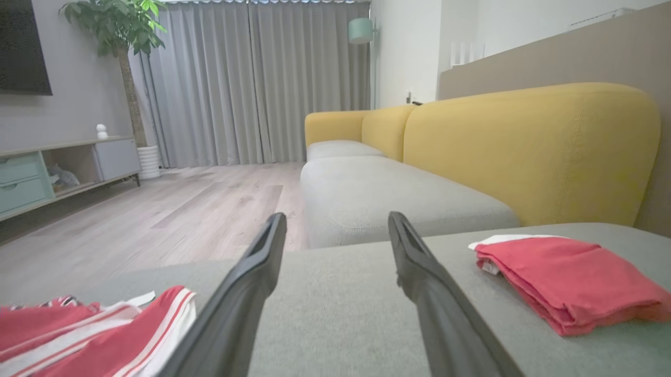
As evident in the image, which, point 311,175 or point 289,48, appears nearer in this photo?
point 311,175

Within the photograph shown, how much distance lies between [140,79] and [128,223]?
2505mm

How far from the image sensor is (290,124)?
354.0cm

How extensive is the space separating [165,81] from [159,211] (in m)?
2.316

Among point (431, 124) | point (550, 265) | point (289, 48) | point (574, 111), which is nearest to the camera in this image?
point (550, 265)

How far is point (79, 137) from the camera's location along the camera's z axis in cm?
218.2

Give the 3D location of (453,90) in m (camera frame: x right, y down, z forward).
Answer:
(0.753, -0.703, 1.617)

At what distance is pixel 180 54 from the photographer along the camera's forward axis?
10.253 feet

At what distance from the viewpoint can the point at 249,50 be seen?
3222 mm

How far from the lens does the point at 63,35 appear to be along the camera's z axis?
79.02 inches

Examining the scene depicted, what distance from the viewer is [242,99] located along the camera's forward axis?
11.063ft

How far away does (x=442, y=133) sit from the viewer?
1191 mm

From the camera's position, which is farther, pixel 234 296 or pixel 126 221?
pixel 126 221

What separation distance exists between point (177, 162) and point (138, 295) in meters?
3.689

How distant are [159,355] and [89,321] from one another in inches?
3.51

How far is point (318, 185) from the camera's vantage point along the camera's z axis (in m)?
1.014

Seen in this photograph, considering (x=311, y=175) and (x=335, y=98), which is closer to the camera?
(x=311, y=175)

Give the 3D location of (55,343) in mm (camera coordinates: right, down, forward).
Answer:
(-255, 132, 216)

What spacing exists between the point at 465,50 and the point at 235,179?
7.617 feet

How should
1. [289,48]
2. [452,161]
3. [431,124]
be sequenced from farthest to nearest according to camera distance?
[289,48] > [431,124] > [452,161]

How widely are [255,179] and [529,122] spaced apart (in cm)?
236.9

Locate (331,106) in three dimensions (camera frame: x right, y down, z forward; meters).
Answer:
(-0.051, -1.299, 3.545)

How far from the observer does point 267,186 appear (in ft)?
7.773
